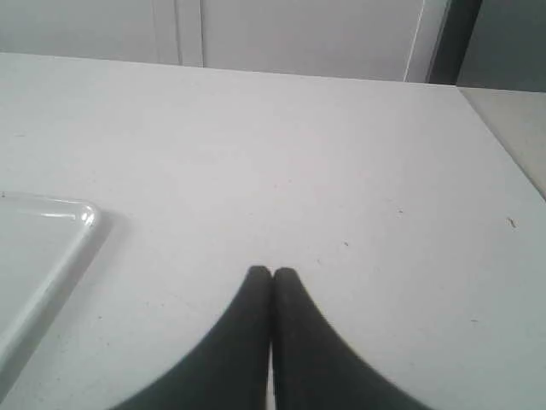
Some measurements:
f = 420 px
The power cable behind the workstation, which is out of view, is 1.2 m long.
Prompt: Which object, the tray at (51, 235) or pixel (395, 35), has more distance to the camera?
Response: That would be pixel (395, 35).

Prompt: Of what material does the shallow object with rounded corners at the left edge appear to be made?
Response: Apparently smooth plastic

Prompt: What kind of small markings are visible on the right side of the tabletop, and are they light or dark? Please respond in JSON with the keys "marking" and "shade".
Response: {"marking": "specks", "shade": "dark"}

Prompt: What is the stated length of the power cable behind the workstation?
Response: 1.2 m

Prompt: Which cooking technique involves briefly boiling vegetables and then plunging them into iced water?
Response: Blanching

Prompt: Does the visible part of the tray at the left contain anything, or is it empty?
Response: The visible part of the tray is empty.

